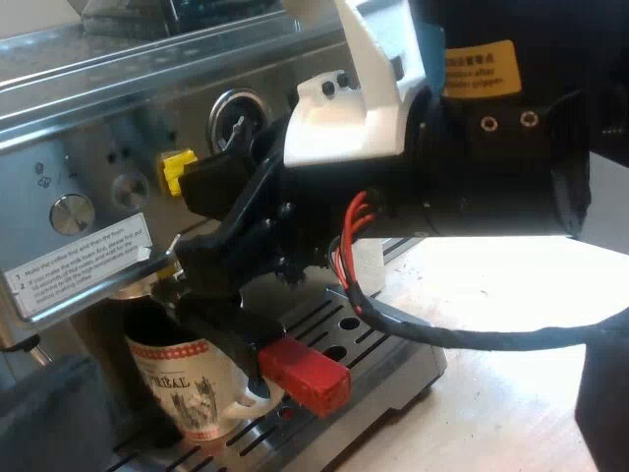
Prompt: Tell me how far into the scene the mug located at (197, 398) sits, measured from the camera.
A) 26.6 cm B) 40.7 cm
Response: B) 40.7 cm

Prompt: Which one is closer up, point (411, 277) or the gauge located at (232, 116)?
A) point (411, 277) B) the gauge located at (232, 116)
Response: B) the gauge located at (232, 116)

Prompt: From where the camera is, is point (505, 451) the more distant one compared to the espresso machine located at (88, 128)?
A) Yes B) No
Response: A) Yes

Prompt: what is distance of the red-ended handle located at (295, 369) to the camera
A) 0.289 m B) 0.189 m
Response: A) 0.289 m

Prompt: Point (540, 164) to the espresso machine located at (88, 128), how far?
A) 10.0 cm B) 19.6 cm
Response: B) 19.6 cm

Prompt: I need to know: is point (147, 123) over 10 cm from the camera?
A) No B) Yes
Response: B) Yes

